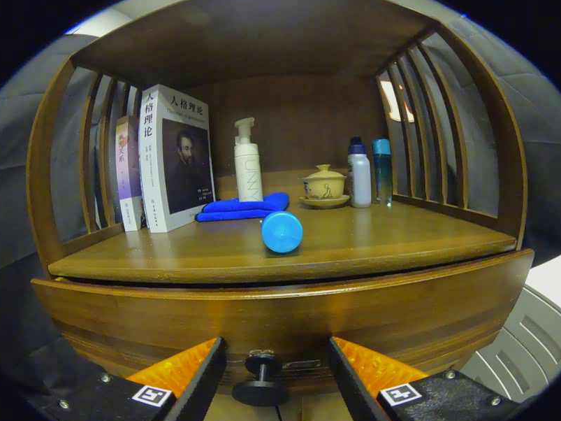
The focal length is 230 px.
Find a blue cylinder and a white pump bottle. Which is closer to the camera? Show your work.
Blue cylinder: pixel (281, 232), depth ≈ 17.0 cm
White pump bottle: pixel (247, 161), depth ≈ 36.1 cm
Depths: 17.0 < 36.1
Answer: blue cylinder
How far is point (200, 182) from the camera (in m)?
0.38
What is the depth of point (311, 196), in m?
0.37
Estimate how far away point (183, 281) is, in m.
0.16
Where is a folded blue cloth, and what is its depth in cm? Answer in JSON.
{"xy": [242, 208], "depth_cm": 34.4}
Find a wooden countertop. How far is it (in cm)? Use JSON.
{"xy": [381, 252], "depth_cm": 16.0}
